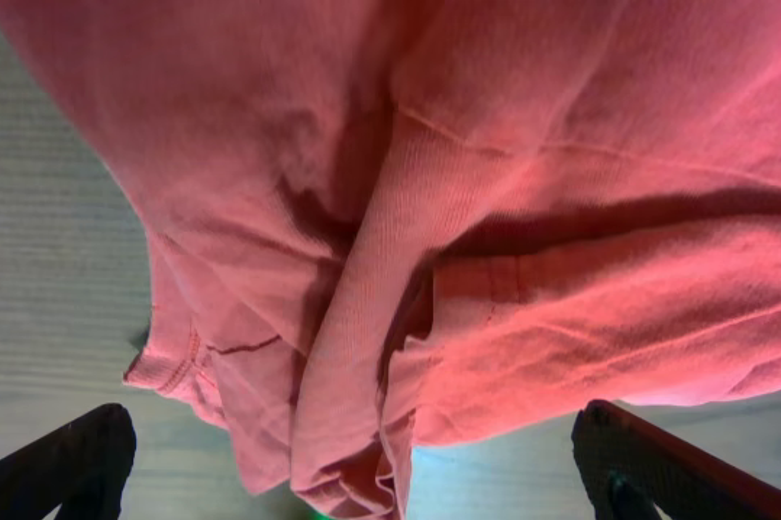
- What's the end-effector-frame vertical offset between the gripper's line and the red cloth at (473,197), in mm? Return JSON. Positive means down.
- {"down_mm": -43}
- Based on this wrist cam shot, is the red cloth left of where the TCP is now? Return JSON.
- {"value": false}
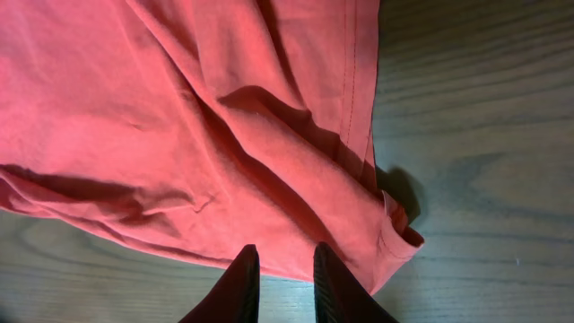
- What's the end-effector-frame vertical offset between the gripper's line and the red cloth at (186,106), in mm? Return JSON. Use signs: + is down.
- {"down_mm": -22}
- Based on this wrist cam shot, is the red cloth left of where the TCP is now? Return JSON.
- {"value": true}
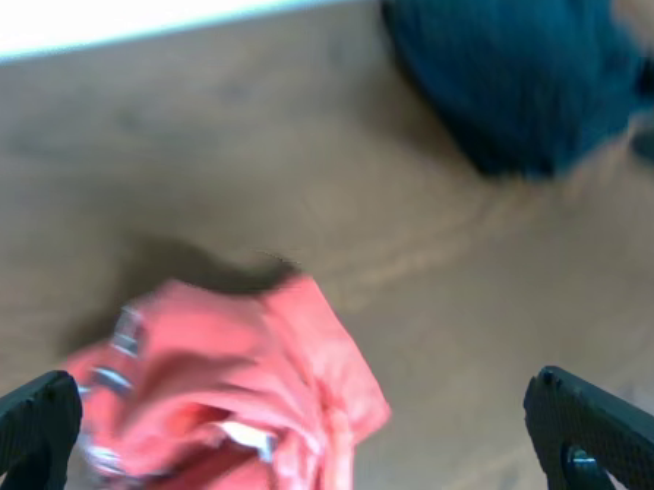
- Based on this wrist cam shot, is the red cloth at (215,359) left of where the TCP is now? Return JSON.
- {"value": true}
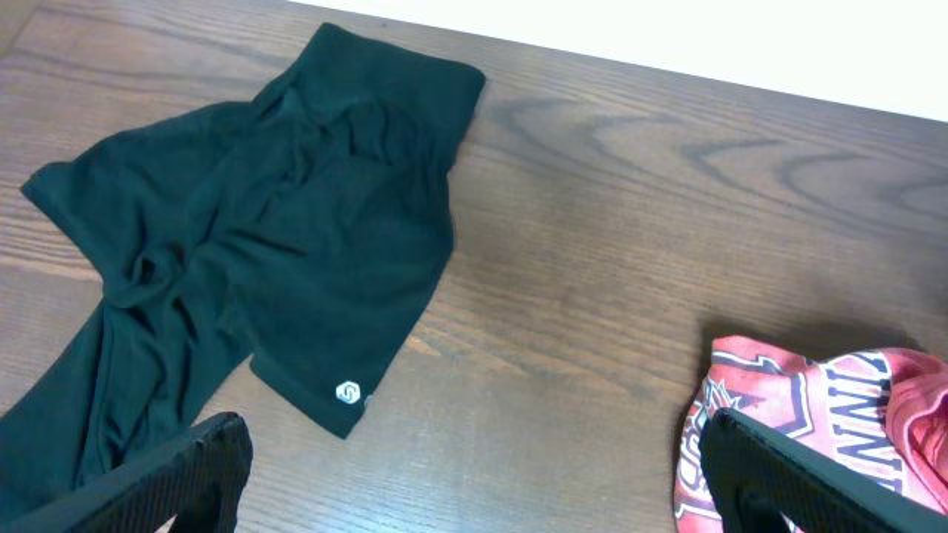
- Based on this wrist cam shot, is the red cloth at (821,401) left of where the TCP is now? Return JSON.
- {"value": false}
